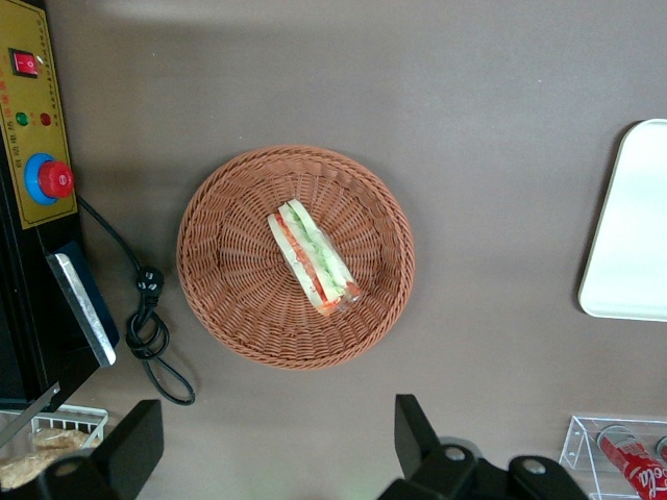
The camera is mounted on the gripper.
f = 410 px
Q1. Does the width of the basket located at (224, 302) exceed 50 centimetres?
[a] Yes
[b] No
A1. b

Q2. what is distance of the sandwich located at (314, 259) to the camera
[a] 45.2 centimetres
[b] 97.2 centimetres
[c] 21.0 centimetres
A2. a

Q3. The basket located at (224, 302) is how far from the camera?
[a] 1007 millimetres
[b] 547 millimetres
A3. b

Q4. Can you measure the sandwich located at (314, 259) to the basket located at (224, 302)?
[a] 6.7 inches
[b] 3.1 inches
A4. a

